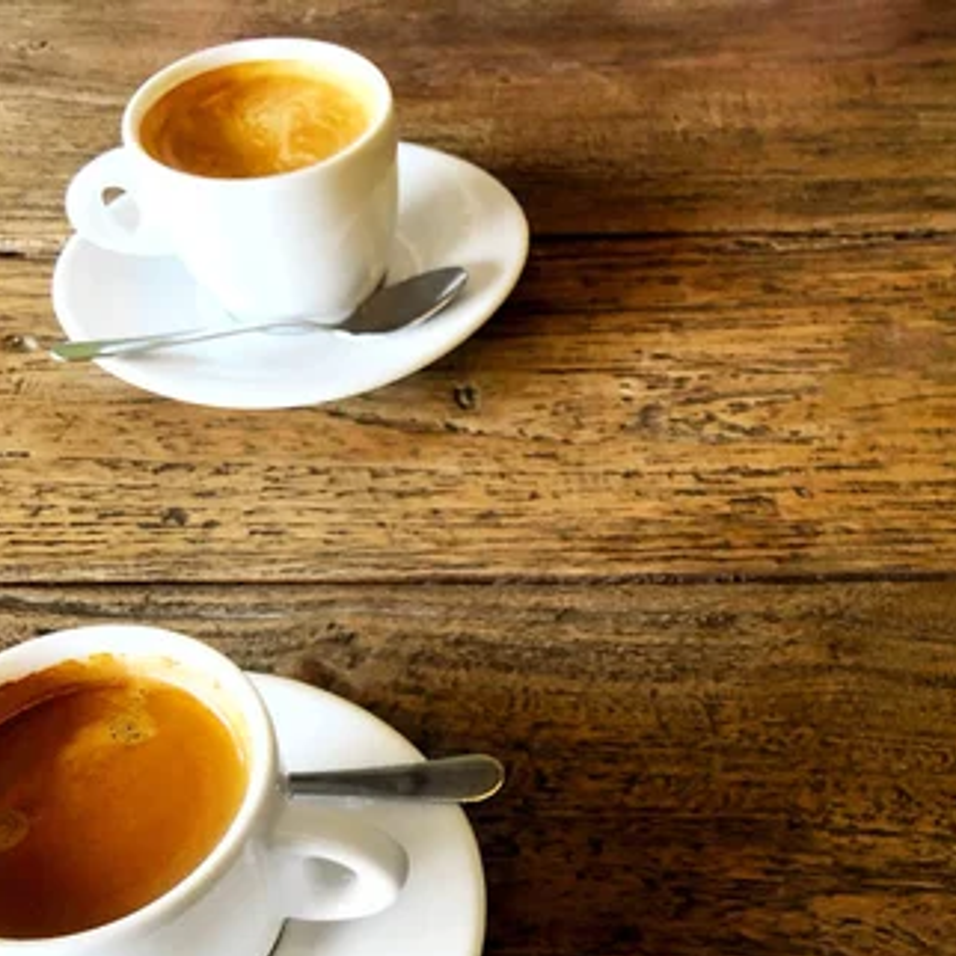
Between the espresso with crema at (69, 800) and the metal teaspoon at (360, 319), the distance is 206 millimeters.
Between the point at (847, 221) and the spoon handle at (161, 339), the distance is 194 millimeters.
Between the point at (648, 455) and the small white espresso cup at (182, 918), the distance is 209 millimeters.
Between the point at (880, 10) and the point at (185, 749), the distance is 398 millimeters.
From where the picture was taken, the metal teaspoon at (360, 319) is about 664 millimeters away.
